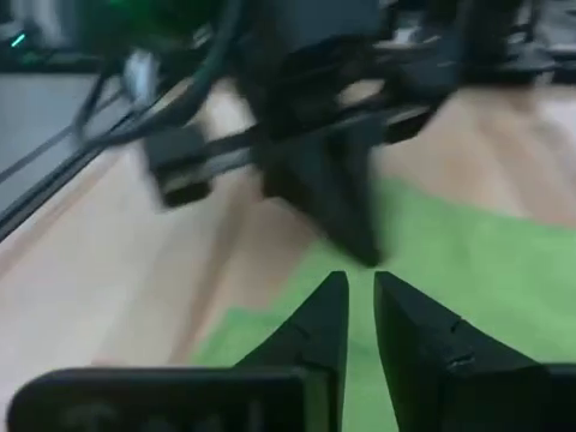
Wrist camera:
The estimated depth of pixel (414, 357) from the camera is 2.8 inches.
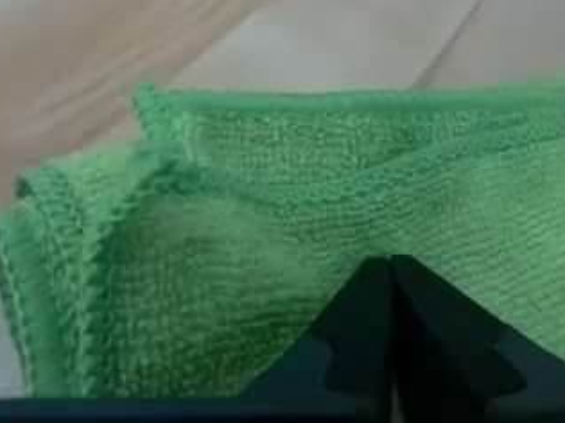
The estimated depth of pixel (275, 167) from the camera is 4.7 inches.
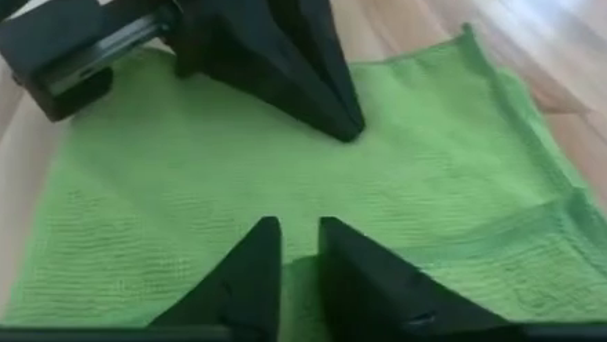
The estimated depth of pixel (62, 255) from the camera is 5.3 inches.
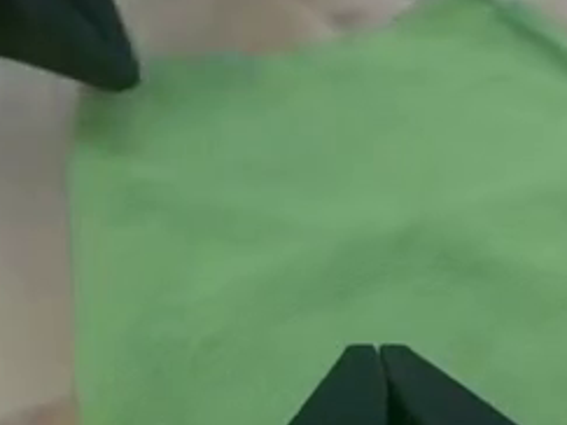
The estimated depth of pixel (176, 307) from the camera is 8.3 inches.
